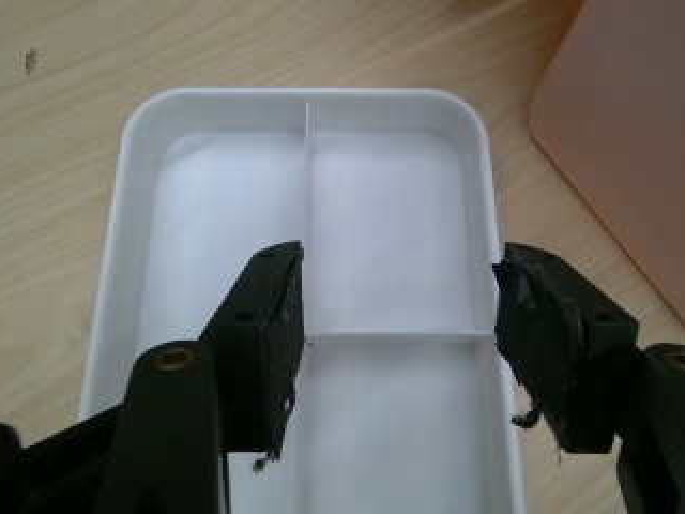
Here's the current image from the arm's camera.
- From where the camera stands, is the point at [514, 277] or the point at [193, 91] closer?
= point at [514, 277]
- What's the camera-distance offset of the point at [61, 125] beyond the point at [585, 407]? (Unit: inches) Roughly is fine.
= 6
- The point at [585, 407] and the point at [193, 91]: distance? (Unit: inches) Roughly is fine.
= 8
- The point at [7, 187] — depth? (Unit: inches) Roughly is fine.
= 9
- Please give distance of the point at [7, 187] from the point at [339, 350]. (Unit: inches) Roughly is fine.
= 7
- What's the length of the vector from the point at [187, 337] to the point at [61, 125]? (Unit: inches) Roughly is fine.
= 5
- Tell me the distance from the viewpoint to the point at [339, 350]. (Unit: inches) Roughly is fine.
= 8
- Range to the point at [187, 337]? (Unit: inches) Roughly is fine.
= 8
